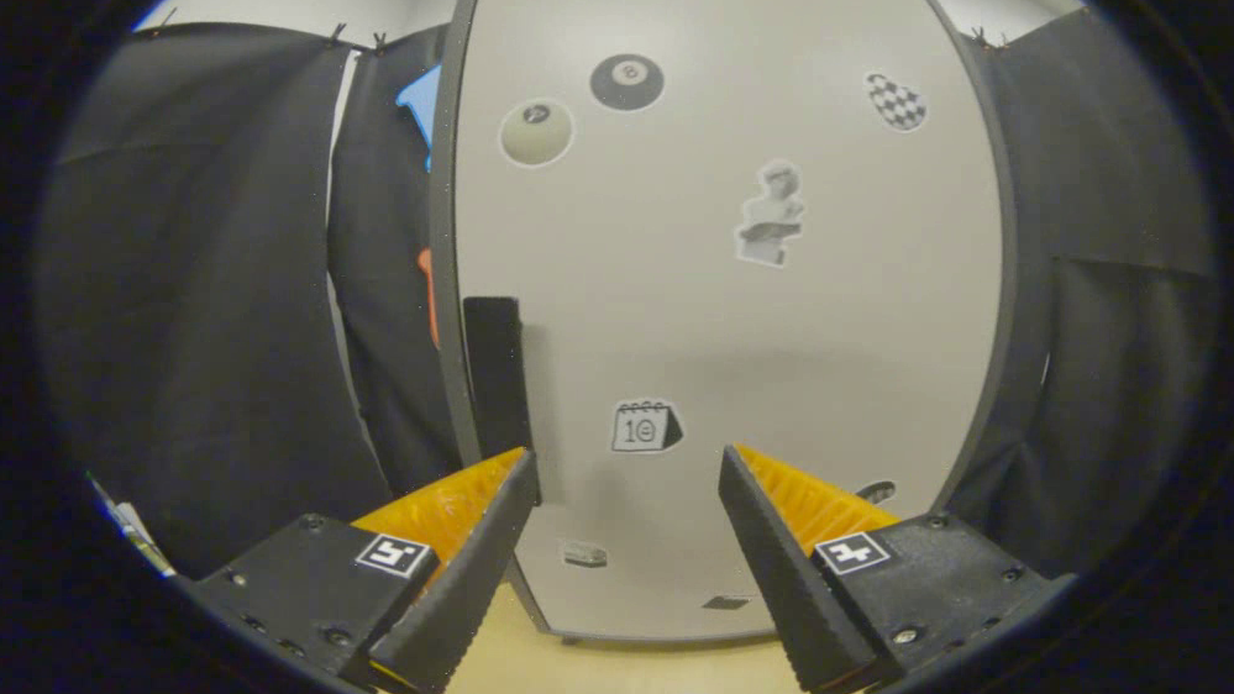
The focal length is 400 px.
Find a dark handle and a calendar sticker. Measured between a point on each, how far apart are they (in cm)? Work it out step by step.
Dark handle: at (493, 373), depth ≈ 22.4 cm
Calendar sticker: at (645, 425), depth ≈ 23.9 cm
Offset across the image ≈ 9.7 cm
Depth offset = 23.9 − 22.4 = 1.5 cm
Total distance = √(offset across the image² + depth offset²) = √(9.7² + 1.5²) = 9.8 cm
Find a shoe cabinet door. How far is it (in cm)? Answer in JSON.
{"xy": [729, 282], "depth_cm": 21.6}
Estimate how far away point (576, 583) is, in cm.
28.2
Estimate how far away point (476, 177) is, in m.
0.22
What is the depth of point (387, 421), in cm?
102.2
